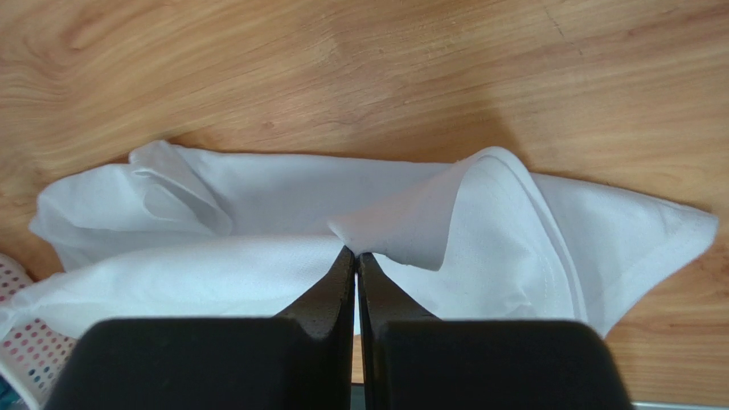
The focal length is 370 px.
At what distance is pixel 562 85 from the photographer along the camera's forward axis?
18.7cm

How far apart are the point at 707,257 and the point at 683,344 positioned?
0.069 m

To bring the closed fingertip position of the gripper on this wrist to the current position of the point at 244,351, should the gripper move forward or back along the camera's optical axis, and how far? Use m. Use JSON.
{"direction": "back", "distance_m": 0.118}

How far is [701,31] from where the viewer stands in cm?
16.2

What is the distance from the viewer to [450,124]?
0.704 ft

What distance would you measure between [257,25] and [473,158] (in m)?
0.153

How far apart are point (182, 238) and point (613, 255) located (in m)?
0.319

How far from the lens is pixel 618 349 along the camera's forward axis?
251 mm

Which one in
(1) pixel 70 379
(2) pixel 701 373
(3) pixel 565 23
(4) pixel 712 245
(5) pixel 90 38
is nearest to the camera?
(1) pixel 70 379

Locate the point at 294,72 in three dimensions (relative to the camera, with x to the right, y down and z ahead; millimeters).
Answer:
(-41, -82, 229)

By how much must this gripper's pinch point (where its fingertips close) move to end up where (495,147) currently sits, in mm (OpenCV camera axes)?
(77, -49, 59)

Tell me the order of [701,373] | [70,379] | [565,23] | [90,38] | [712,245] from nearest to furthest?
[70,379] < [565,23] < [712,245] < [701,373] < [90,38]

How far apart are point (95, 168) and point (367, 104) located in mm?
257

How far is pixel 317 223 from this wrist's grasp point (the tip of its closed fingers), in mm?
129

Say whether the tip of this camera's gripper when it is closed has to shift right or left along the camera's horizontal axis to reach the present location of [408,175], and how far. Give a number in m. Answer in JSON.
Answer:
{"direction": "right", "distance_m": 0.032}

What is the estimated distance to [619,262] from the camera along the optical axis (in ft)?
0.703

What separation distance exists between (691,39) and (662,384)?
0.227 metres

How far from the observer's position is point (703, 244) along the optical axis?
19.6 centimetres

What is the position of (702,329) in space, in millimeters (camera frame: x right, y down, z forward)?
(213, 78, 226)

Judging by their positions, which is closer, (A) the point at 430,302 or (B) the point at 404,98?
(B) the point at 404,98

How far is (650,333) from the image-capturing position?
0.238 meters

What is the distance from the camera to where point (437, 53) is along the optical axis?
199 mm

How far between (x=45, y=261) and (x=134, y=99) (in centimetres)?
29.9

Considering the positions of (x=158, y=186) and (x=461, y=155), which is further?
(x=158, y=186)

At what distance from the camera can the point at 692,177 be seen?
18.9cm

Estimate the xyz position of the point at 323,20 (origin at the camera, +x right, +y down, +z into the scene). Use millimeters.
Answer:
(-21, -105, 209)

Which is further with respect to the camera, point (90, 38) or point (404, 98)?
point (90, 38)
